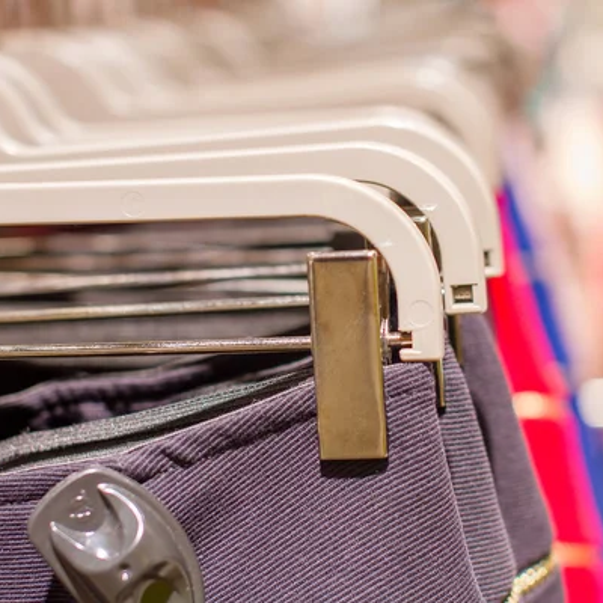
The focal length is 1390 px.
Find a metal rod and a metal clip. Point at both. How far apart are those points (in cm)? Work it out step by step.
Metal rod: at (136, 260), depth: about 48.3 cm
Metal clip: at (348, 356), depth: about 31.9 cm
Offset across the image: about 8.0 cm
Depth offset = 48.3 - 31.9 = 16.4 cm
Distance = sqrt(offset across the image^2 + depth offset^2) = sqrt(8.0^2 + 16.4^2) = 18.2 cm
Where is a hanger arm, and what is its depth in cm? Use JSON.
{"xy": [306, 162], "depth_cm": 34.3}
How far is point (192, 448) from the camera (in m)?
0.32
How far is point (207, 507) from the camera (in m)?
0.32
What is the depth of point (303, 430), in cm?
32.3
